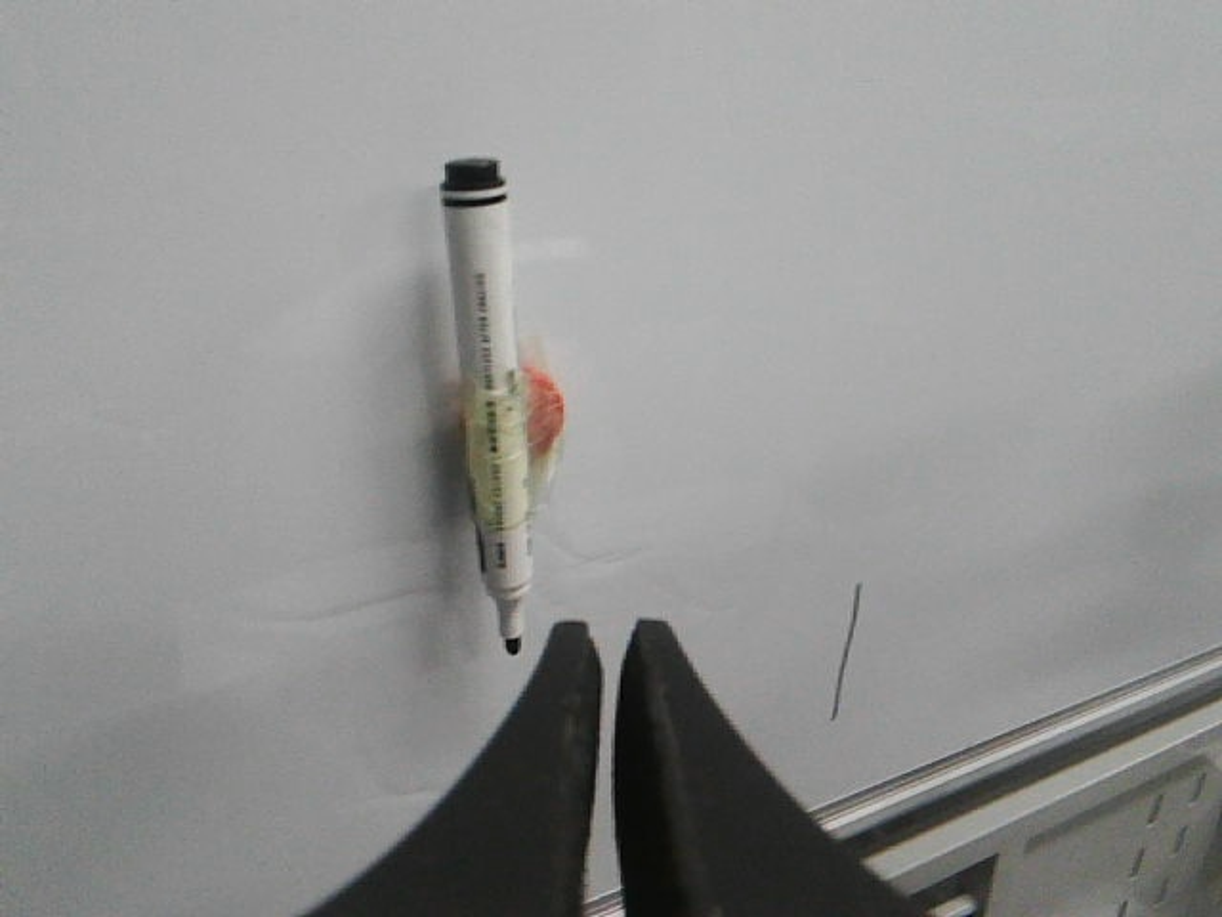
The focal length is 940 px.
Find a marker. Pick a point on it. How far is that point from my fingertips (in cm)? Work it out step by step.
Where the fingertips would meet: at (608, 688), depth ≈ 11.6 cm
Marker: at (472, 191), depth ≈ 21.2 cm
Ahead = object depth − fingertip depth = 21.2 − 11.6 = 9.6 cm
Right of the fingertips ≈ -3.1 cm
Down from the fingertips ≈ -8.4 cm
Total distance = √(ahead² + right² + down²) = √(9.6² + (-3.1)² + (-8.4)²) = 13.1 cm
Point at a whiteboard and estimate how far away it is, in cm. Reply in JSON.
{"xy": [871, 281], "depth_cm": 30.1}
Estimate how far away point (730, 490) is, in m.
0.305
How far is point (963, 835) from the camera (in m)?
0.438
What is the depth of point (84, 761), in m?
0.245
